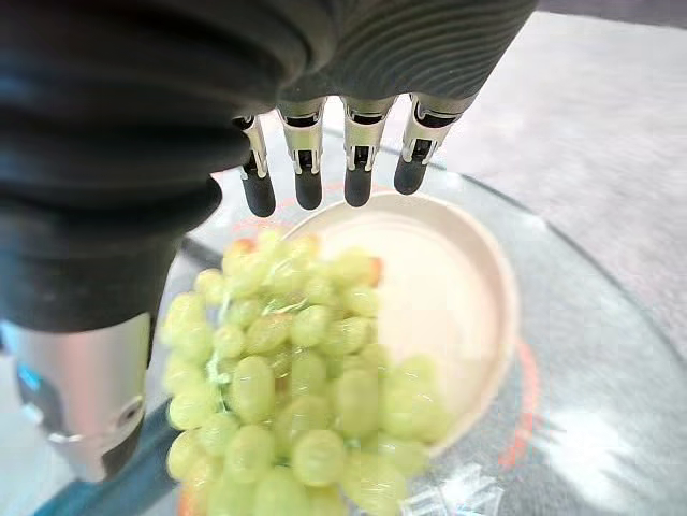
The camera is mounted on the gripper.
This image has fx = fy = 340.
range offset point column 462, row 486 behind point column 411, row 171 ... 43 mm
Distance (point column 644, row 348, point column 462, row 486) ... 143 mm
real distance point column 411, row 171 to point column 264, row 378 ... 113 mm
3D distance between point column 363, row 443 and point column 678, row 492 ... 183 mm
